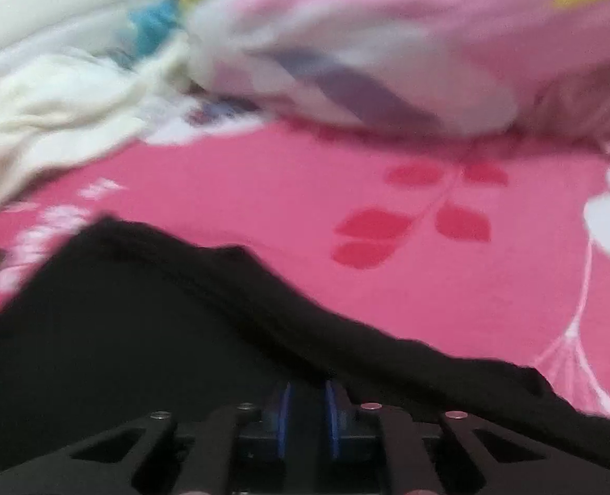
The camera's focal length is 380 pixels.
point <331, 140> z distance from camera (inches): 17
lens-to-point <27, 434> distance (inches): 6
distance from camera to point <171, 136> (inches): 21
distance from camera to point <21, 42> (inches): 28
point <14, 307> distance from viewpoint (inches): 9
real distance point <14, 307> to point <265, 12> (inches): 15
